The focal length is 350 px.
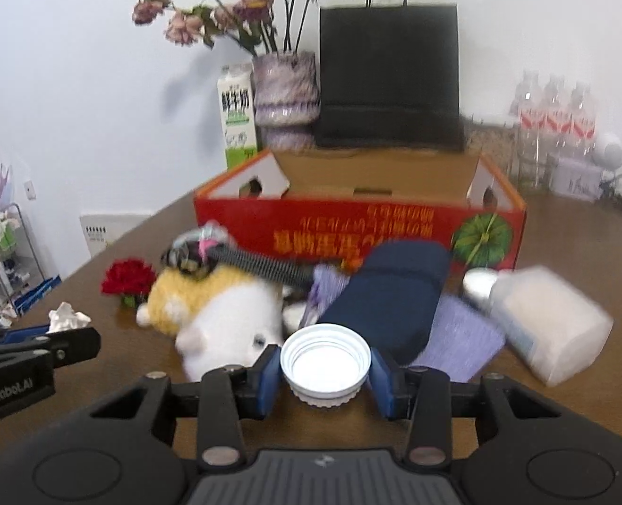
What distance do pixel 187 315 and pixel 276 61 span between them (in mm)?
543

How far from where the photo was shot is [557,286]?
21.8 centimetres

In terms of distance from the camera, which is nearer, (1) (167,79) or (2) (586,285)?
(2) (586,285)

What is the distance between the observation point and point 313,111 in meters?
0.656

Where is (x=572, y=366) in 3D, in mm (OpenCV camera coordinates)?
(179, 76, 184)

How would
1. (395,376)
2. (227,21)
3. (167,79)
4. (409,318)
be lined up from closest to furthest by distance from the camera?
(395,376)
(409,318)
(227,21)
(167,79)

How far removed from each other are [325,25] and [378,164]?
0.303 metres

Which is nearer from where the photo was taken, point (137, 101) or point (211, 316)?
point (211, 316)

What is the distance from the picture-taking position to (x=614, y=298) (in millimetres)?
257

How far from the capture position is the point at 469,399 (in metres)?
0.084

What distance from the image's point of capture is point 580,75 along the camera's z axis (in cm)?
50.9

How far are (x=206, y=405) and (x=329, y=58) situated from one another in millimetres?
649

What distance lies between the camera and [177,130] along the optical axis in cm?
87.7

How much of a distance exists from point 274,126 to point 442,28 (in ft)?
1.228

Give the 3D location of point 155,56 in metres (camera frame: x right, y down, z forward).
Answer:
(-0.432, -0.545, 0.793)

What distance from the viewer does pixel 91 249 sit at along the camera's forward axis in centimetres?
122.0

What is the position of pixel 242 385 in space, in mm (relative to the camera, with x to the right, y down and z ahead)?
(-20, 38, 96)

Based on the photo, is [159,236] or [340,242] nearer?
[340,242]

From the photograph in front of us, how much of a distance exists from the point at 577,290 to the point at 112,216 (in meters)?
1.279

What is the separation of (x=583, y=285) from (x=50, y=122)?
1.571 metres

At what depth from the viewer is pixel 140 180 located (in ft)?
3.267

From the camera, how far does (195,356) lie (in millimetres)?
181

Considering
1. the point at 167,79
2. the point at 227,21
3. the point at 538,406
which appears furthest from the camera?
the point at 167,79
